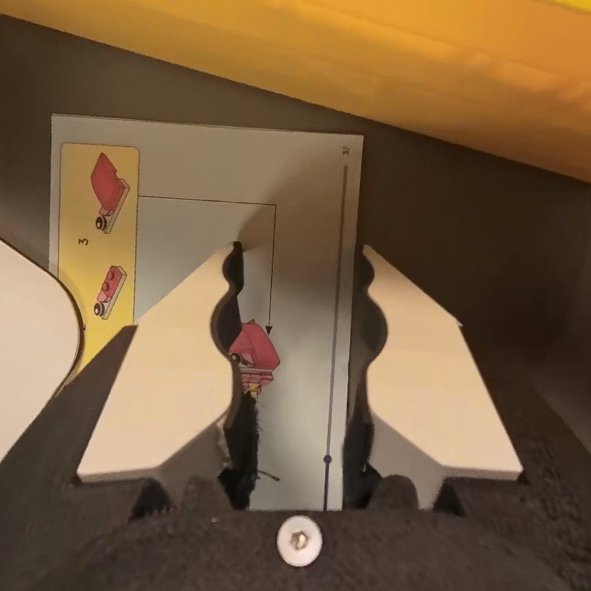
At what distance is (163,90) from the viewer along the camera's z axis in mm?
149

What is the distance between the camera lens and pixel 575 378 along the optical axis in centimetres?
15.5

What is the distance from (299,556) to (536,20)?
8.9 centimetres

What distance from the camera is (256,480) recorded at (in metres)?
0.156

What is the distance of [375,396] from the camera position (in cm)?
7.5

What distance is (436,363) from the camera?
83 mm

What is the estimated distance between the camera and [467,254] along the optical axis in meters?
0.152

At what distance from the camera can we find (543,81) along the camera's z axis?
0.256ft

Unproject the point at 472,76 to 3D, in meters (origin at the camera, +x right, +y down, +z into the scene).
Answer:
(0.042, -0.052, 0.085)

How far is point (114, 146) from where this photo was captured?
0.150m

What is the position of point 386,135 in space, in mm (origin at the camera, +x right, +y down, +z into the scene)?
(37, -65, 149)

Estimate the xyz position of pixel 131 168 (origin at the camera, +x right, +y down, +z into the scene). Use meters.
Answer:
(-0.066, -0.052, 0.151)

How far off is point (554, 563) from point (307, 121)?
0.148 meters

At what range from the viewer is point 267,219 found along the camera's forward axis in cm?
15.2
